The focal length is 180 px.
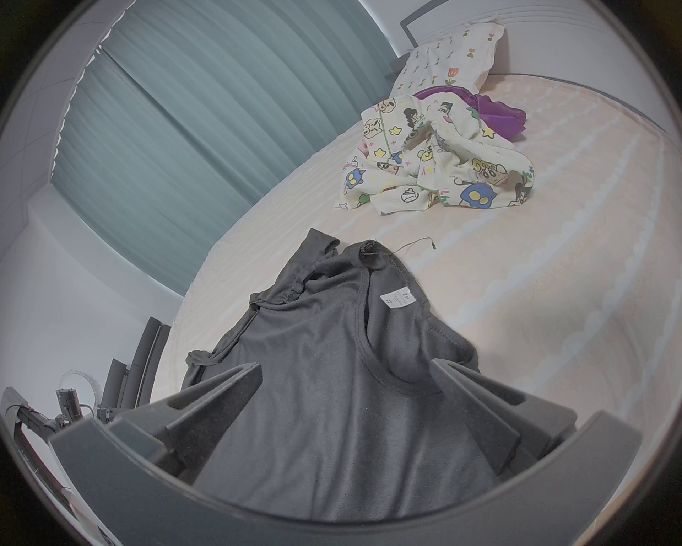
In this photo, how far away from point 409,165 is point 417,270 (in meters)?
0.160

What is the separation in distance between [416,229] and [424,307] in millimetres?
111

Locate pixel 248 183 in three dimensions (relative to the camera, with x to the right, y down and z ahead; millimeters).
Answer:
(-768, -745, 1339)

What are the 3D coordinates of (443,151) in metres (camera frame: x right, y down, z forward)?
(0.131, -0.154, 0.189)

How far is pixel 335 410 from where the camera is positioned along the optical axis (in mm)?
149

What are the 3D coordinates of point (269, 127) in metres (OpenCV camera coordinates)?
(-0.525, -1.068, 1.080)

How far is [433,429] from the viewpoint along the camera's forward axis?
99mm

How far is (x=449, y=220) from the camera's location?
0.202m

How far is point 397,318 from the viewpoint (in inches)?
6.64

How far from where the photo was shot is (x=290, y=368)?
0.679ft

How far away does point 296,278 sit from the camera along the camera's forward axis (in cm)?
27.8

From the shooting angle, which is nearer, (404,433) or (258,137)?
(404,433)

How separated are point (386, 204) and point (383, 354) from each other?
209 millimetres

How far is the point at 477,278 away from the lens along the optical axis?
0.488ft

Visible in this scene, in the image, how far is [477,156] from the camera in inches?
6.09

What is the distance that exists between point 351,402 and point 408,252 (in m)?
0.172

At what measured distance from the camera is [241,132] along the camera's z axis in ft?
3.468

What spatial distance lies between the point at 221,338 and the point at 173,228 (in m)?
1.867

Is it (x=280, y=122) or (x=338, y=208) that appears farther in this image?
(x=280, y=122)

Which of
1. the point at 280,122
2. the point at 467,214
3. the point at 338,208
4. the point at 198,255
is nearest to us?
the point at 467,214

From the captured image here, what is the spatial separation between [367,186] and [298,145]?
1320mm

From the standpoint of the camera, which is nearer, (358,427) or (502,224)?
(358,427)

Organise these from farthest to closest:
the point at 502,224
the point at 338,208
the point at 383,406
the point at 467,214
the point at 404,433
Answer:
the point at 338,208
the point at 467,214
the point at 502,224
the point at 383,406
the point at 404,433
